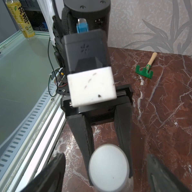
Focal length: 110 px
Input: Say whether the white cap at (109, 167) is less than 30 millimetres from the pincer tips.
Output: Yes.
